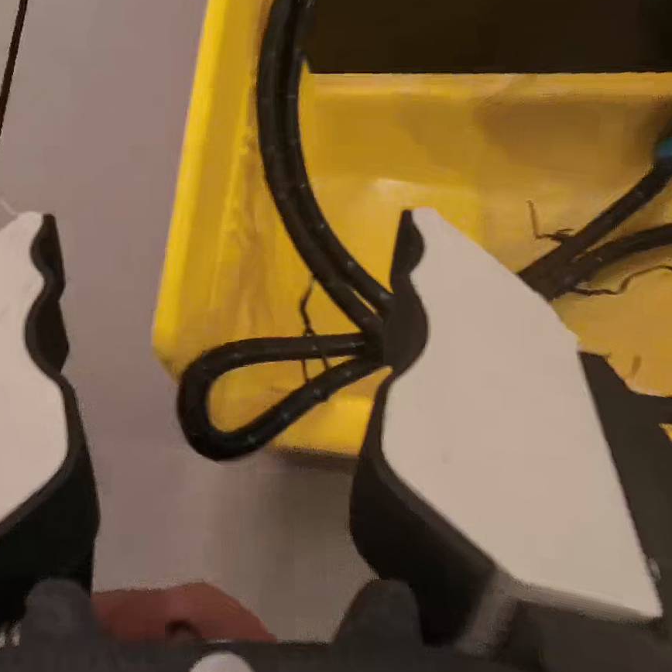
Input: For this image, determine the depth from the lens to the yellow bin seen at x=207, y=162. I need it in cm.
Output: I'd say 15 cm.
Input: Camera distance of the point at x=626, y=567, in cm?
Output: I'd say 7 cm.
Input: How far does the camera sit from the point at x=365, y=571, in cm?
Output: 22 cm or so.
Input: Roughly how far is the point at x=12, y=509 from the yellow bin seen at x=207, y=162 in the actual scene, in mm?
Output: About 104 mm apart.
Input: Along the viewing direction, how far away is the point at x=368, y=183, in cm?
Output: It's 25 cm away.
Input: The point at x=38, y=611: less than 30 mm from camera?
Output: no
